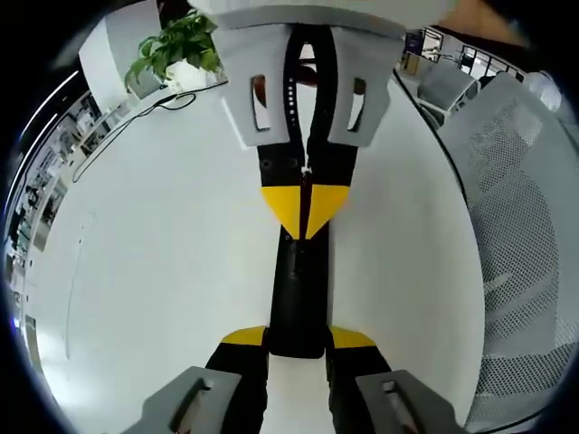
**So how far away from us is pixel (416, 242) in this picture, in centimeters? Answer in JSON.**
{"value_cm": 15.1}

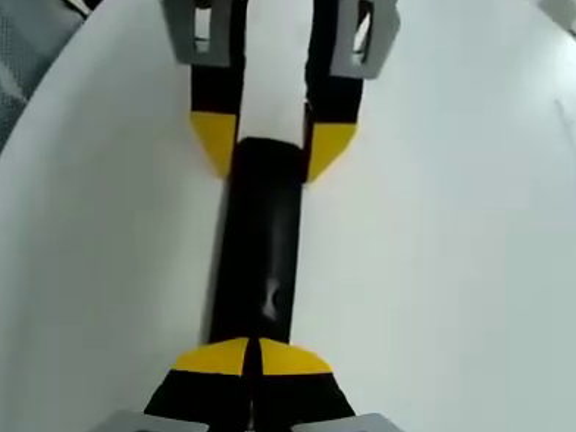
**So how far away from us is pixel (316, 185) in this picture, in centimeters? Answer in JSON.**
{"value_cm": 17.8}

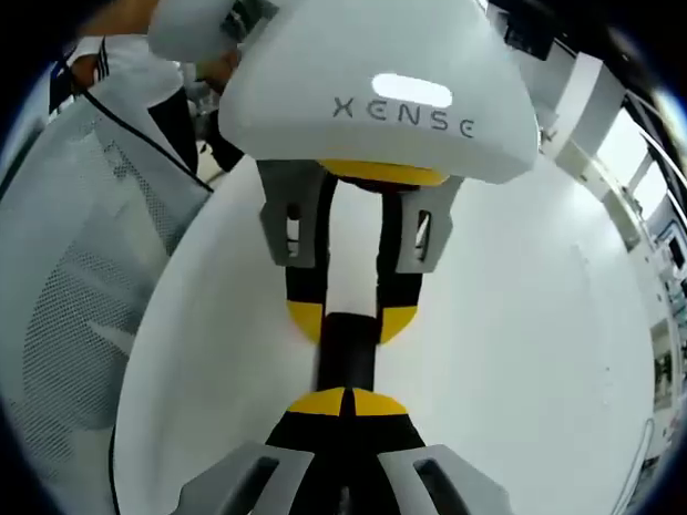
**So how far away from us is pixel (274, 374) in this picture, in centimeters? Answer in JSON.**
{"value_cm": 14.7}

